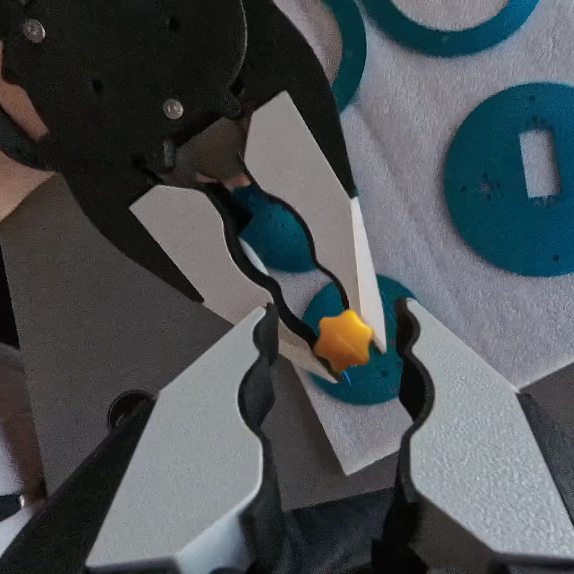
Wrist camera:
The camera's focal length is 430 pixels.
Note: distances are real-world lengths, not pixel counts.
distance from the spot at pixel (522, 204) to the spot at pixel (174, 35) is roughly 209 mm
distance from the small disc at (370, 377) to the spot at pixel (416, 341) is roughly 151 mm
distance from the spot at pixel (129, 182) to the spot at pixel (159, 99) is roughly 29 mm
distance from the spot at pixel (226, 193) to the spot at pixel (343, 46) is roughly 158 mm
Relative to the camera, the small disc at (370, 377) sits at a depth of 251 mm.
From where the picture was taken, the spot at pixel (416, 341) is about 107 mm away.
